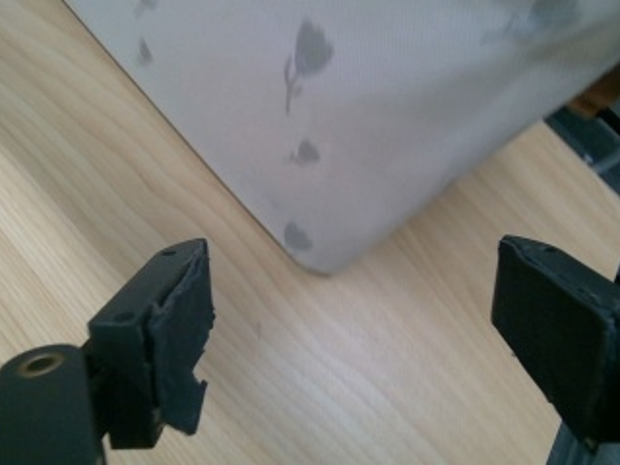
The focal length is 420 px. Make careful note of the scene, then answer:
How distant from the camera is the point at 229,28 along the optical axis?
7.09 inches

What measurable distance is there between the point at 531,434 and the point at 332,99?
9.64 inches

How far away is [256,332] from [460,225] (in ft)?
0.591

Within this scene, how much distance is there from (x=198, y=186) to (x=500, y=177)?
25.9 centimetres

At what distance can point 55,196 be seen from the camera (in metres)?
0.222

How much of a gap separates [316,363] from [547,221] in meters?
0.252

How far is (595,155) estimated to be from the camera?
1.718m

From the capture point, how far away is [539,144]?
0.407 m

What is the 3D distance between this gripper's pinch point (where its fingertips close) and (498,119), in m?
0.072

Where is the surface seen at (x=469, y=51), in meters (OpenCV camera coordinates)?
(0.048, -0.055, 0.125)

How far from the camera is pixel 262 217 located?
245 mm

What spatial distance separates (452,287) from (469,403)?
2.98 inches

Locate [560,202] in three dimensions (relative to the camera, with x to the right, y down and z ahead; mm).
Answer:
(230, -28, 380)

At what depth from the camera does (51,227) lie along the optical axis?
0.215 meters

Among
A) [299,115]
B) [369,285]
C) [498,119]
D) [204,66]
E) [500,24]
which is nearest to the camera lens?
[500,24]

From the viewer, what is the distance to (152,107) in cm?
26.4

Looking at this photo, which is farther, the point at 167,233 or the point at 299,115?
the point at 167,233

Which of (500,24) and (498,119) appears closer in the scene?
(500,24)

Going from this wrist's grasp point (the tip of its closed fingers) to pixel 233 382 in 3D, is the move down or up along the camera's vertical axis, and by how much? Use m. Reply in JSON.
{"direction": "down", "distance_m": 0.070}

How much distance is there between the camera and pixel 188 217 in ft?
0.798

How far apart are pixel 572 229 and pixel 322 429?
29.1cm

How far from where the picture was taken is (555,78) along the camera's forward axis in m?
0.122

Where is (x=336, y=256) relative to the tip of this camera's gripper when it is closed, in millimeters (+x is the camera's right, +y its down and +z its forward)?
(3, 7, 117)

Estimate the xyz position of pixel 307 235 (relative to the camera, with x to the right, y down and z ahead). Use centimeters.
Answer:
(-0.1, 0.2, 22.8)

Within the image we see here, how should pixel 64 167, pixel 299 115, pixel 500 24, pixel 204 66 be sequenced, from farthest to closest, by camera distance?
pixel 64 167
pixel 204 66
pixel 299 115
pixel 500 24

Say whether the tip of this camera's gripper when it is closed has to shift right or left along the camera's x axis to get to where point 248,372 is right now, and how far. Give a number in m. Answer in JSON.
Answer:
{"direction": "left", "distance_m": 0.043}

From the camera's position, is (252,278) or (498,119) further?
(252,278)
